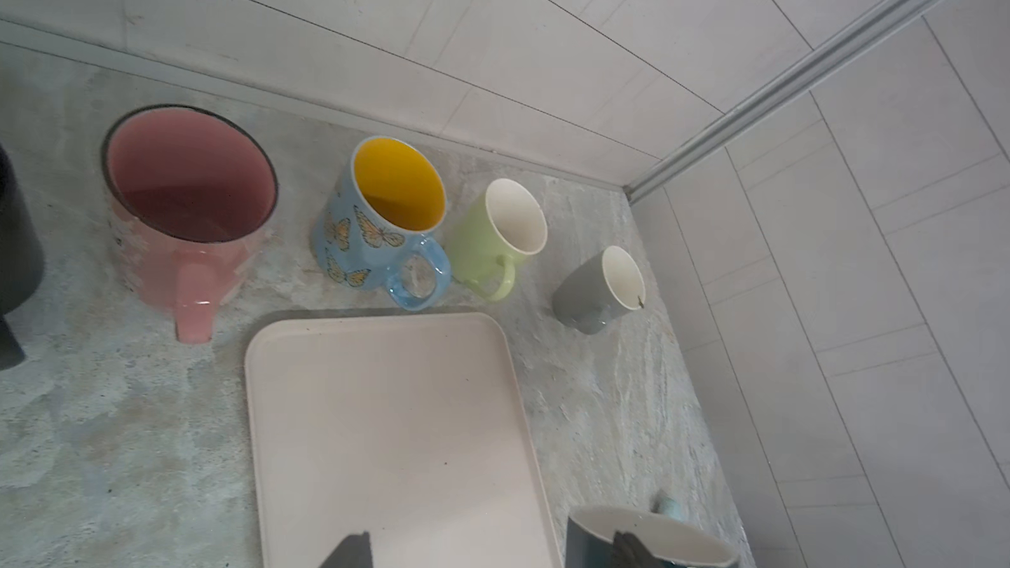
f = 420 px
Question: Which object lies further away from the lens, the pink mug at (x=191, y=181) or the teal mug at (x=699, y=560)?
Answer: That's the pink mug.

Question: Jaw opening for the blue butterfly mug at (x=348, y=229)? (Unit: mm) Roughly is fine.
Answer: 100 millimetres, roughly.

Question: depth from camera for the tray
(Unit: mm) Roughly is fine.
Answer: About 395 millimetres from the camera.

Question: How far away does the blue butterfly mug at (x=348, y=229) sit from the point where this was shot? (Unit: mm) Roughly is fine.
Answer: Roughly 347 millimetres from the viewpoint.

